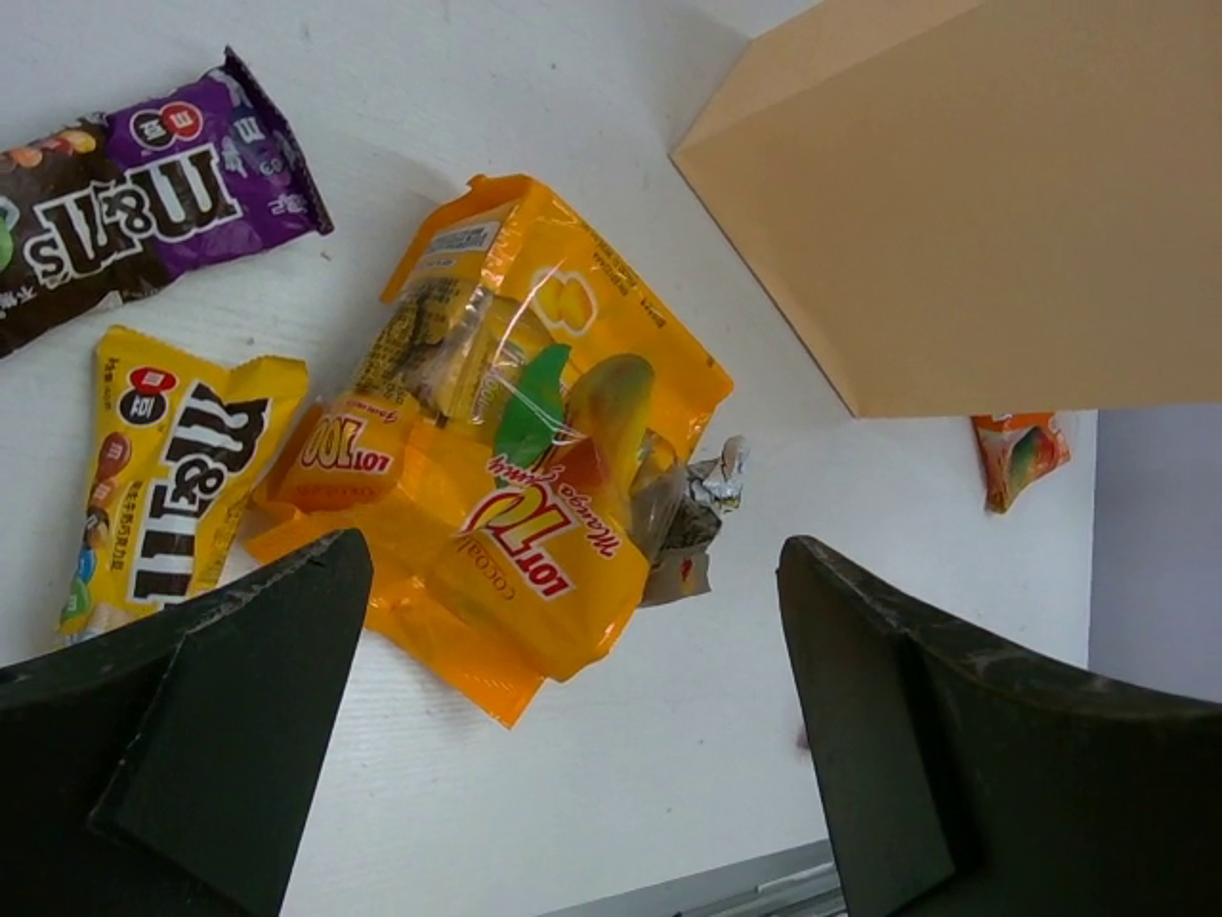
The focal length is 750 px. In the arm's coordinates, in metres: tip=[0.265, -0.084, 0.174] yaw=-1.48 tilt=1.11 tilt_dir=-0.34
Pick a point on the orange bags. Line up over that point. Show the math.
Orange bags: pixel (514, 476)
Where the gripper would land: (304, 531)
Offset right in the picture ≈ 0.043 m
Offset up in the picture ≈ 0.019 m
Picture right, in the arm's axes = (cos(yaw), sin(yaw)) = (cos(-1.48), sin(-1.48)) = (0.091, -0.996)
Picture up, in the arm's axes = (-sin(yaw), cos(yaw)) = (0.996, 0.091)
Move = offset right × picture right + offset up × picture up = 0.043 × (0.091, -0.996) + 0.019 × (0.996, 0.091) = (0.023, -0.041) m
Goal = tip + move = (0.265, -0.084) + (0.023, -0.041) = (0.288, -0.125) m
Length of the move = √(0.023² + (-0.041)²) = 0.047 m
Lined up before moving (within 0.02 m)? 0.047 ≥ 0.02, so no
